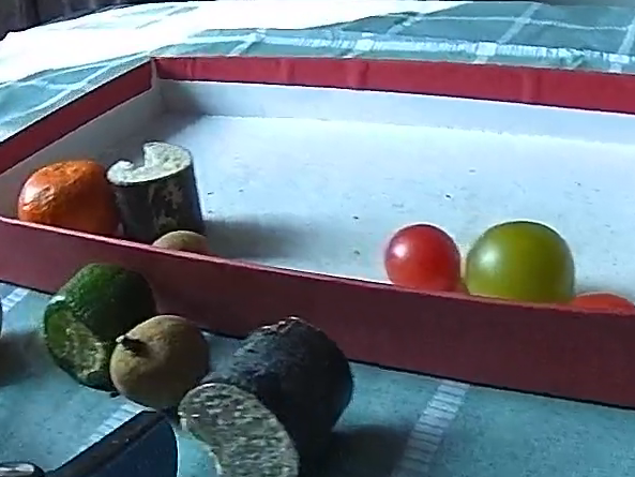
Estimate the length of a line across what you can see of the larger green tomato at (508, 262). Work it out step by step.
Real size ≈ 3.3 cm
Endpoints: (466, 262), (573, 262)
Apparent size = 573 - 466 = 107 px
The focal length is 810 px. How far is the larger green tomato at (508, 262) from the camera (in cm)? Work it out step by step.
Distance from the camera = focal length × real size / apparent size = 810 × 3.3 / 107 = 25.0 cm
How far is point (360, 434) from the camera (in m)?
0.214
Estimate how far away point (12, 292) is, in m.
0.290
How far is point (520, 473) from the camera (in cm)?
19.9
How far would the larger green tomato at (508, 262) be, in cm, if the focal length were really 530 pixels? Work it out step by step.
Distance from the camera = focal length × real size / apparent size = 530 × 3.3 / 107 = 16.3 cm
